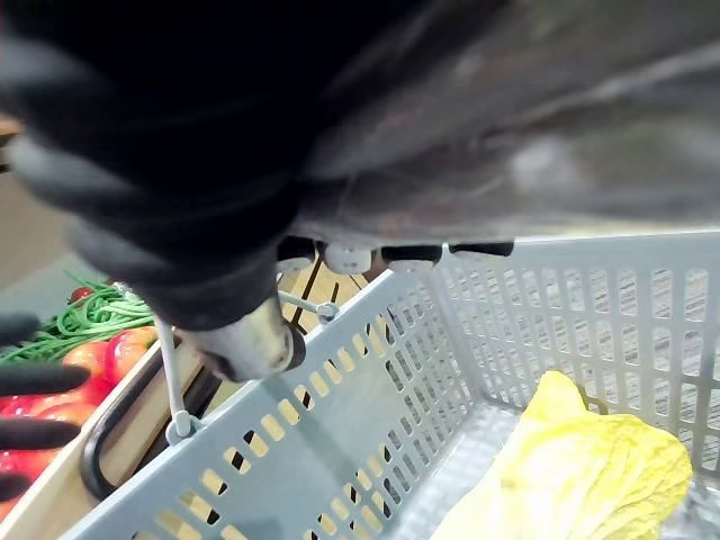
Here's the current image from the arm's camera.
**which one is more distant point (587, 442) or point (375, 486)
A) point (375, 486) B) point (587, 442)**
A

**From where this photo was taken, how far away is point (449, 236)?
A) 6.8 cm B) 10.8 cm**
A

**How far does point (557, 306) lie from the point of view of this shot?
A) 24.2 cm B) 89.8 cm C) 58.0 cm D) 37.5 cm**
A

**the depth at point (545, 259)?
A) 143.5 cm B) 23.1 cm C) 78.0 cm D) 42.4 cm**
B

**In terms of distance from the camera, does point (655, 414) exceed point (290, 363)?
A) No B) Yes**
B

